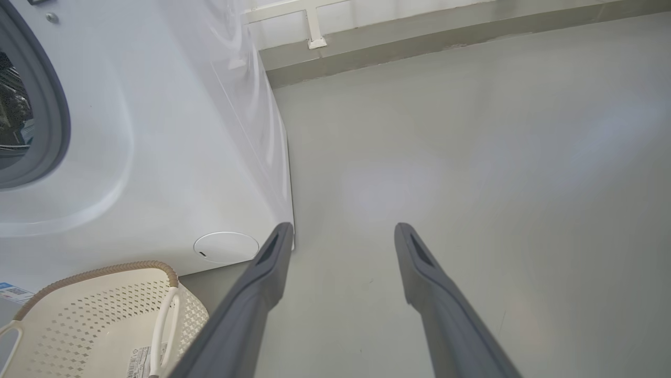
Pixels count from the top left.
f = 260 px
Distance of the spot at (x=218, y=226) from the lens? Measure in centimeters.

39.3 centimeters

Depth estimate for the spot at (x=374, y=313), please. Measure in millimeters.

402 millimeters

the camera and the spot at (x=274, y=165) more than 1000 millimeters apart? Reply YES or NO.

NO

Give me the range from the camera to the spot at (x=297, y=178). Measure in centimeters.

63.4 centimeters

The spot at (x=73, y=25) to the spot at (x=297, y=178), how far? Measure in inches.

18.4 inches

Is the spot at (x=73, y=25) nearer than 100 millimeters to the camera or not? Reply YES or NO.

NO

